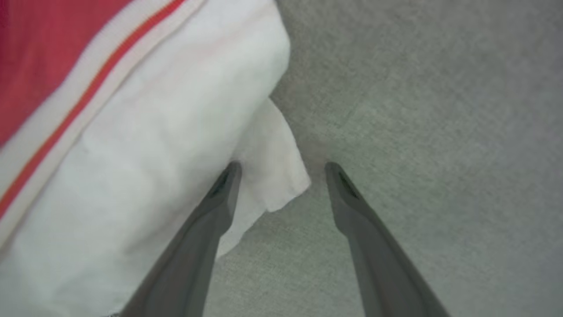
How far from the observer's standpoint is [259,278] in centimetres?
14.4

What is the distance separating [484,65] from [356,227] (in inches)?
3.81

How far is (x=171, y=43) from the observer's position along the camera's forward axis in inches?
3.35

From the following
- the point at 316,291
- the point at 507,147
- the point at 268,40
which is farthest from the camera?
the point at 316,291

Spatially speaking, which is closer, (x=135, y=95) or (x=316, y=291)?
(x=135, y=95)

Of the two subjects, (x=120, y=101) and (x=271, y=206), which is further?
(x=271, y=206)

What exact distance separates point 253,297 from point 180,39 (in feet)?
0.540

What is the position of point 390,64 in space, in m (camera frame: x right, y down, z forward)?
(0.048, -0.041, 0.093)

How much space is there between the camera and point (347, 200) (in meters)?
0.083

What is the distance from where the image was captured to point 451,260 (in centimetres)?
14.1

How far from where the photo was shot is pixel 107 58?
82 millimetres

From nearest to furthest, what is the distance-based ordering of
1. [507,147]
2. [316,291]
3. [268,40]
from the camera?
[268,40] → [507,147] → [316,291]

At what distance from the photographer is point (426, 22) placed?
0.087 metres

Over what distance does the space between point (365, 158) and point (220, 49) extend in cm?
8.4

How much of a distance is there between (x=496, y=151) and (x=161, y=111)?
0.168 m

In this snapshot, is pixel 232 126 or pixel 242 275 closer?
pixel 232 126

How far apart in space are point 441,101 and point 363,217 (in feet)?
0.233

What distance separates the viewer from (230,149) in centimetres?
10.1

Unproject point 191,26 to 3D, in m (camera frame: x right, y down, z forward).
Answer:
(-0.035, -0.051, 0.083)

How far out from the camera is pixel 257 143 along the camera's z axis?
0.103m

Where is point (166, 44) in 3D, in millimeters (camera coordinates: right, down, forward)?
(-46, -45, 85)

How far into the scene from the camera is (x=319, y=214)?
122 mm

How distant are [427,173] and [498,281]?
124 millimetres
